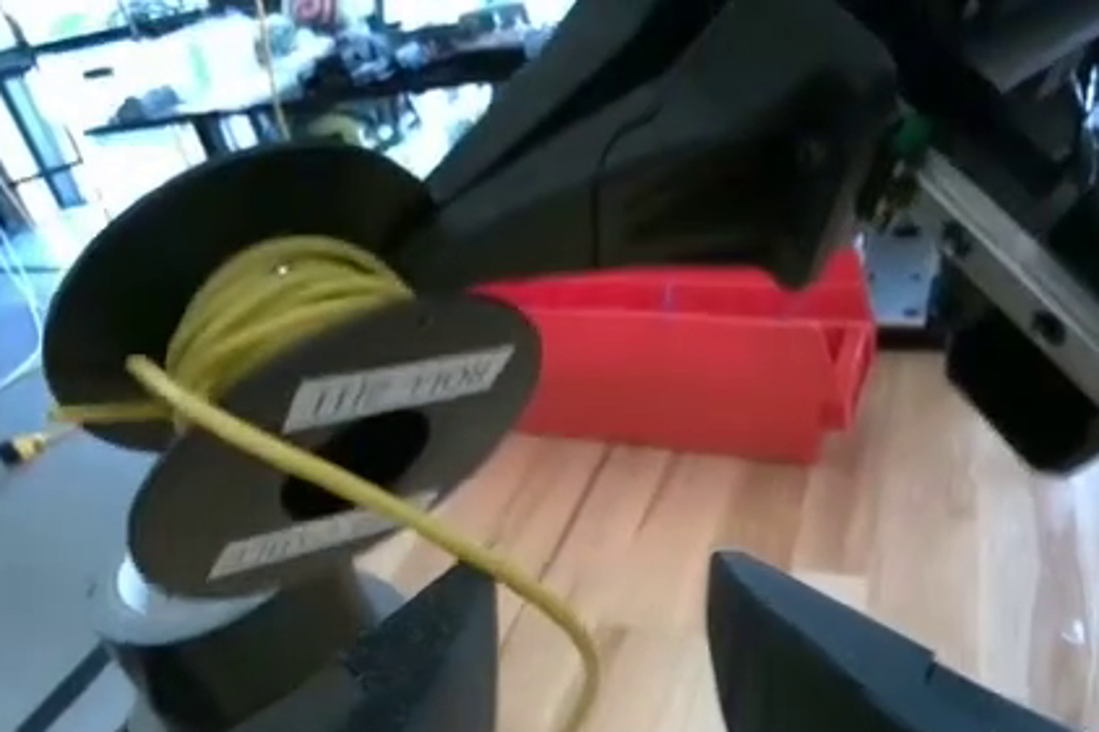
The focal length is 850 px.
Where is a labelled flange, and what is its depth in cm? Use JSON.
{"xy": [324, 188], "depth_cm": 12.8}
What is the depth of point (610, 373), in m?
0.532
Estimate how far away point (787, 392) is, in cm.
48.3
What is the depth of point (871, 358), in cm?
55.1
